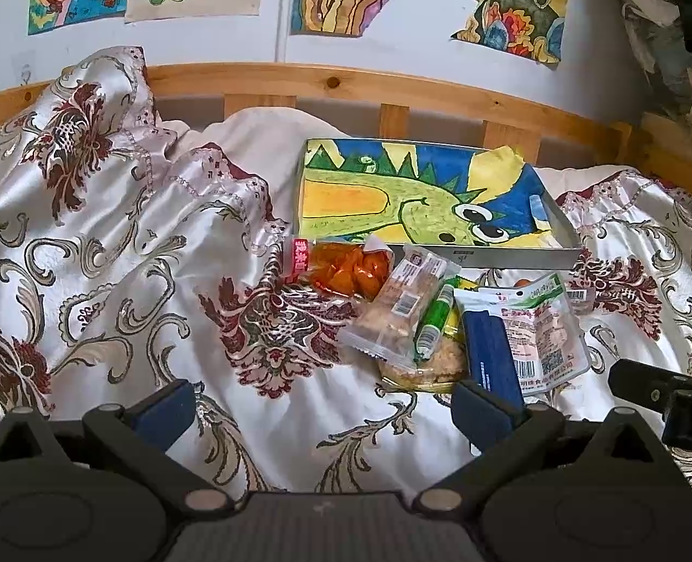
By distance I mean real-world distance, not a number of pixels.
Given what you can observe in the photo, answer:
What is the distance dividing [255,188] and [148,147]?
0.488 feet

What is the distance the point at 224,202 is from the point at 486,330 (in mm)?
281

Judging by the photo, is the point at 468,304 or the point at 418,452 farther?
the point at 468,304

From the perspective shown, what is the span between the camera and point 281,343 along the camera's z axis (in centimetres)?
30.6

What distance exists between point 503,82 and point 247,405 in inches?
27.70

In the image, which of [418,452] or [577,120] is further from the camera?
[577,120]

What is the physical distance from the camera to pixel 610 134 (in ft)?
2.069

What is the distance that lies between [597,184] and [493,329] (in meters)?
0.437

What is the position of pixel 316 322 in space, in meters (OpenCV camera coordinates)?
(-0.025, 0.035, 0.334)

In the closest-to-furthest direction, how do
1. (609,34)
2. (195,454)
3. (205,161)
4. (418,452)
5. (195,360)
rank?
1. (195,454)
2. (418,452)
3. (195,360)
4. (205,161)
5. (609,34)

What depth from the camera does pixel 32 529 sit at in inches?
1.49

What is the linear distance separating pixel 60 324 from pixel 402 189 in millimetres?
449

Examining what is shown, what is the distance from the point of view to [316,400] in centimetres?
25.1

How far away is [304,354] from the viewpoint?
29.3 cm

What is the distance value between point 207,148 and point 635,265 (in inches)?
21.79

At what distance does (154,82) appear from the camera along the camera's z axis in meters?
0.549

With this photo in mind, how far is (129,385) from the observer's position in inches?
8.34

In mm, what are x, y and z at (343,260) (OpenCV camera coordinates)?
(-2, -19, 380)

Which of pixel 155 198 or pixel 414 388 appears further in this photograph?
pixel 155 198

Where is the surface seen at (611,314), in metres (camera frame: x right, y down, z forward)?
(0.264, 0.032, 0.334)

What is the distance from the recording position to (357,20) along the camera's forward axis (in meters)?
0.581

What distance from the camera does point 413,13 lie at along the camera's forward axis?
22.76 inches

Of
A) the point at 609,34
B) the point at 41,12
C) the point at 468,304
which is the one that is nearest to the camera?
the point at 468,304
